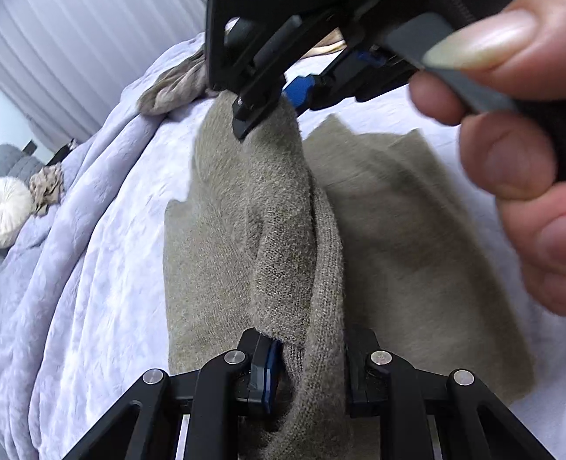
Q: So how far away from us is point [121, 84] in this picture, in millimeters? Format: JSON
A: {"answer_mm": 1296}
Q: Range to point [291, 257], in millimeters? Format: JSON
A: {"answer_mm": 96}
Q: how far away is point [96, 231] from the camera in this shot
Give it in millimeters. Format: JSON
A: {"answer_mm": 432}
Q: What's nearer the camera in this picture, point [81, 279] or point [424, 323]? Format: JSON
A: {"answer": "point [424, 323]"}
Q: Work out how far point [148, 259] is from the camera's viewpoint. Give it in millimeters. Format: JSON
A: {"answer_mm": 309}
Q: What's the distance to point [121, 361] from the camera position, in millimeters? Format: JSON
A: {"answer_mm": 252}
